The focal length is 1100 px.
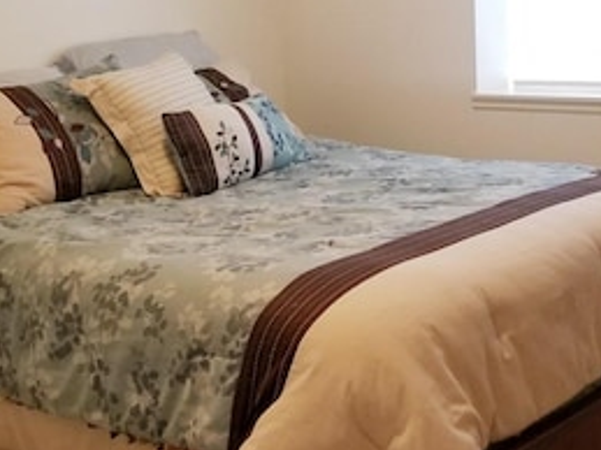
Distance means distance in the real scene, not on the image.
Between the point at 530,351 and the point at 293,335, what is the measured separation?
47cm

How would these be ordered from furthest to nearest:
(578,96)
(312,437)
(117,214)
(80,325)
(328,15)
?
(328,15) → (578,96) → (117,214) → (80,325) → (312,437)

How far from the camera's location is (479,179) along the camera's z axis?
2893mm

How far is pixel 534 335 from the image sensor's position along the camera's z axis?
2.07 metres

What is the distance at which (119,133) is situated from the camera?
3.10 metres

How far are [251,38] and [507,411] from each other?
99.3 inches

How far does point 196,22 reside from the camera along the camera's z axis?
3987mm

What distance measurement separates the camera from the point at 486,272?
2043mm

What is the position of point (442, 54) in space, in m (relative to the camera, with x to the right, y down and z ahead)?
(0.50, -0.60, 3.83)

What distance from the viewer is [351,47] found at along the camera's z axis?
4112mm

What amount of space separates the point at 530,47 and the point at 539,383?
2002 millimetres

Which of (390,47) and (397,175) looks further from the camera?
(390,47)

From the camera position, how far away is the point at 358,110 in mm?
4146

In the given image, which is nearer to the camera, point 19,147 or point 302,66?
point 19,147

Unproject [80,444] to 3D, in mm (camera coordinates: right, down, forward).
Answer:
(-496, 495, 2498)

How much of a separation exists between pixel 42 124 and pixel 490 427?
5.27ft

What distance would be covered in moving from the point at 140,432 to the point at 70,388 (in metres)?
0.24

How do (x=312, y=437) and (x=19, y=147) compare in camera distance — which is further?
(x=19, y=147)

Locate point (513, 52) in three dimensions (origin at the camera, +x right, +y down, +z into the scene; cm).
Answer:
(75, -61, 384)

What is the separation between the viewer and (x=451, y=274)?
2.00 m

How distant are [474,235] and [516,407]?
1.34ft

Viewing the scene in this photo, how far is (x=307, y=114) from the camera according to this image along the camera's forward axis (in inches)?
171

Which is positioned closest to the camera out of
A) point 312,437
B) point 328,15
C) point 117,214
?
point 312,437
